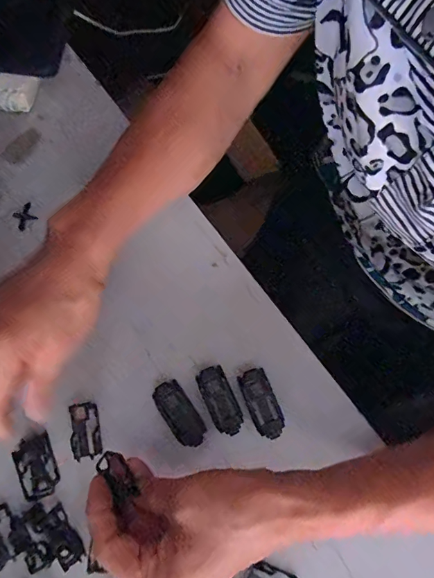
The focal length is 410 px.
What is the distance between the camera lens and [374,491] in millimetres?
240

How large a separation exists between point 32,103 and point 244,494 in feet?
1.16

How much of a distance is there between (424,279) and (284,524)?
9.55 inches

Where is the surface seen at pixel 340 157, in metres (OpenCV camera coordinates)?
(0.100, -0.106, 0.334)

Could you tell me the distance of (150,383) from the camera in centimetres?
33.5

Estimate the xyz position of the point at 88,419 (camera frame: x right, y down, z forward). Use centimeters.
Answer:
(-9.6, 9.7, 30.9)

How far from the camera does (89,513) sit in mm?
250

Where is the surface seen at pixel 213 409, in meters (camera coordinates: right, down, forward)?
(-0.003, 0.089, 0.305)

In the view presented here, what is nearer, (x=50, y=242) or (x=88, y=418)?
(x=50, y=242)

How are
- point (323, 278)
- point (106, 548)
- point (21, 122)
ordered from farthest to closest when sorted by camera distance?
point (323, 278) > point (21, 122) > point (106, 548)

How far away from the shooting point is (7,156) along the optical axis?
14.22 inches

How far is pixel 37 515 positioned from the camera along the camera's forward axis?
303mm

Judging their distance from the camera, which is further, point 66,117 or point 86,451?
point 66,117

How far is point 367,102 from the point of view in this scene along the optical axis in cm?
22.7

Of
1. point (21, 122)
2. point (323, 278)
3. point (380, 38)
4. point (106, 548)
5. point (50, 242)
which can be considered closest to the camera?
point (380, 38)

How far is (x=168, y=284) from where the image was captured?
0.34 meters

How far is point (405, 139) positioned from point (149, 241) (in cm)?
19.4

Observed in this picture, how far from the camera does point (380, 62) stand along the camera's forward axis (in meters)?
0.21

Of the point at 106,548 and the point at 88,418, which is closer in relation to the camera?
the point at 106,548

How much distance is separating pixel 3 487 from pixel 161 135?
0.28 m

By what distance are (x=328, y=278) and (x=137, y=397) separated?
0.23 meters

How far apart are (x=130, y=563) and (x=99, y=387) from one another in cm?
12.9

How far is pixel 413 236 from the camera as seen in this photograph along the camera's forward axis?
268 millimetres
